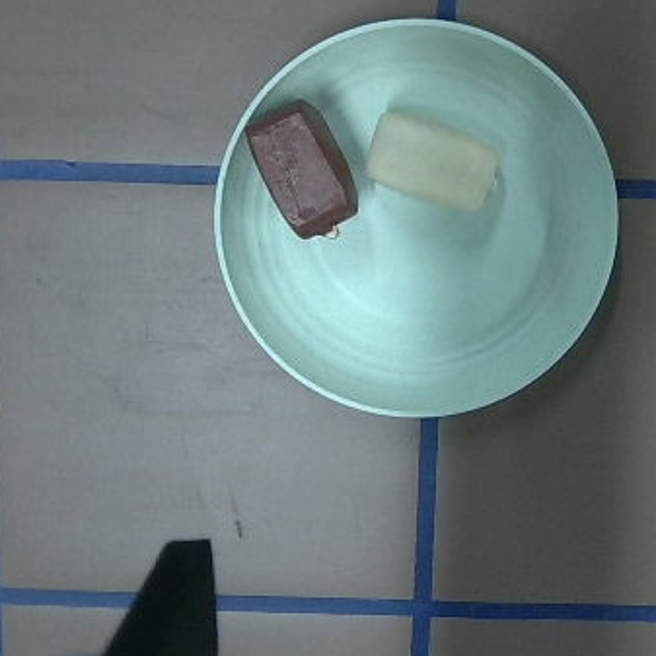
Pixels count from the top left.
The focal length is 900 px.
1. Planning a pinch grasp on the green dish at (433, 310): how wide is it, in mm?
199
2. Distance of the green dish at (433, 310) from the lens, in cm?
47.6
